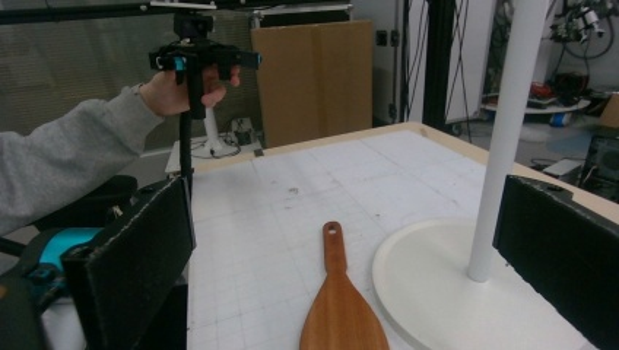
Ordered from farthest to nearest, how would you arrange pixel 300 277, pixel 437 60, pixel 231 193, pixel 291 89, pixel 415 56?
1. pixel 291 89
2. pixel 415 56
3. pixel 437 60
4. pixel 231 193
5. pixel 300 277

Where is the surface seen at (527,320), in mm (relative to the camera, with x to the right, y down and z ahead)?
(184, 123, 266)

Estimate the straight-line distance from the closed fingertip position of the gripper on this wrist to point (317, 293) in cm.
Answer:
24.3

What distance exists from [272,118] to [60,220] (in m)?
1.656

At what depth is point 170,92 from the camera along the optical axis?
45.7cm

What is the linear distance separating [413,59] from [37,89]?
2.561m

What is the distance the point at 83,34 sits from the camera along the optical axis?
7.288 ft

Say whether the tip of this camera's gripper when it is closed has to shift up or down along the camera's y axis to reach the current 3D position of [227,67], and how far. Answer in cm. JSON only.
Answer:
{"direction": "up", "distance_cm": 16.0}

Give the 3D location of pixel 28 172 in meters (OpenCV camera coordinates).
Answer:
(-0.360, -0.002, 0.403)

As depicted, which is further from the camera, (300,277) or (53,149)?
(53,149)

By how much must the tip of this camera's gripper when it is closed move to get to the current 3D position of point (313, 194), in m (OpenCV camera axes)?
(-0.003, 0.027, 0.412)

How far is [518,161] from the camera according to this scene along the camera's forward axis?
2076 mm

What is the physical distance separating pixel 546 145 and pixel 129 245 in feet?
9.167

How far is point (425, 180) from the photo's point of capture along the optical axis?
0.534 meters

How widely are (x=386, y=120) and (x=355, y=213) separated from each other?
2198mm

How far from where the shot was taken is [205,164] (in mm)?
735

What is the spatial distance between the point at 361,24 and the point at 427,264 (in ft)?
6.377

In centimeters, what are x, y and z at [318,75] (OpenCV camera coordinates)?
(6.0, -63.3, 202.0)

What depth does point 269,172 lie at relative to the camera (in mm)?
622

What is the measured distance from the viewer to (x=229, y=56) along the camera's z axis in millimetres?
445

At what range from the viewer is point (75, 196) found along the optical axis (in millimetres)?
437

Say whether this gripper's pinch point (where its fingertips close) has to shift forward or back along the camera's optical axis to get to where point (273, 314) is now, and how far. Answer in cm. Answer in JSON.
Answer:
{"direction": "forward", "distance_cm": 20.0}

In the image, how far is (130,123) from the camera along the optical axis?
0.450 metres

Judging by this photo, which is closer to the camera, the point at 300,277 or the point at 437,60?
the point at 300,277

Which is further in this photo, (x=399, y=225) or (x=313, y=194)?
(x=313, y=194)

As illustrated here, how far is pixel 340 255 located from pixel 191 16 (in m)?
0.390

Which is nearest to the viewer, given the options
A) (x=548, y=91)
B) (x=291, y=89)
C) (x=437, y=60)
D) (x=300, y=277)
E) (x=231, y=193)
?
(x=300, y=277)
